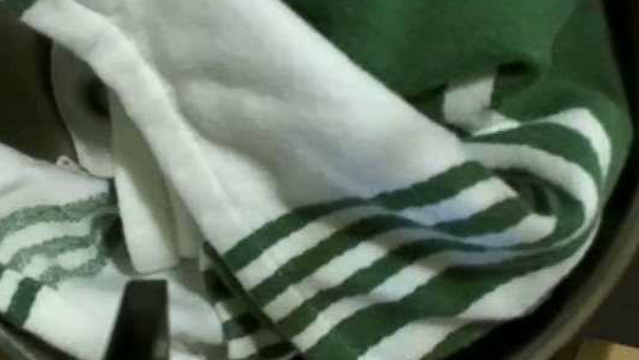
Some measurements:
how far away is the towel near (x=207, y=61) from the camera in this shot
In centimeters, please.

Approx. 22.9 cm

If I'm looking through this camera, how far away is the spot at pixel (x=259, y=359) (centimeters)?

Approx. 25.7 cm

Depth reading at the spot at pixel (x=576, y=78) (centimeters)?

Approx. 23.8 cm

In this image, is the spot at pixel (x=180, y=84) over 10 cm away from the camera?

Yes

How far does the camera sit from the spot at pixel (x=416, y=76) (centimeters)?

Approx. 23.3 cm

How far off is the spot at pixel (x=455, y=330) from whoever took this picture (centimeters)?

Approx. 25.2 cm

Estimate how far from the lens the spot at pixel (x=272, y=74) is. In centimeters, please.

Approx. 22.5 cm

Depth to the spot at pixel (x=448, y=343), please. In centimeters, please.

Approx. 25.5 cm

